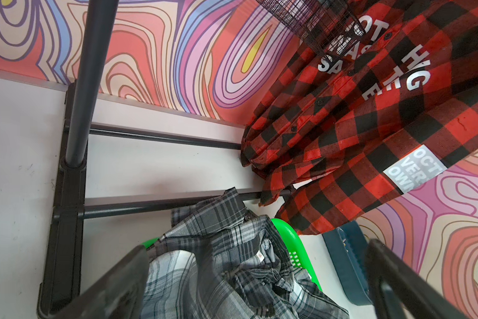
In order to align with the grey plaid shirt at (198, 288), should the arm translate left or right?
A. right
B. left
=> B. left
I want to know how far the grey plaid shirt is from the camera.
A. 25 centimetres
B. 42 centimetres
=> A. 25 centimetres
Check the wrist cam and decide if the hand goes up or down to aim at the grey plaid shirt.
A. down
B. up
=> A. down
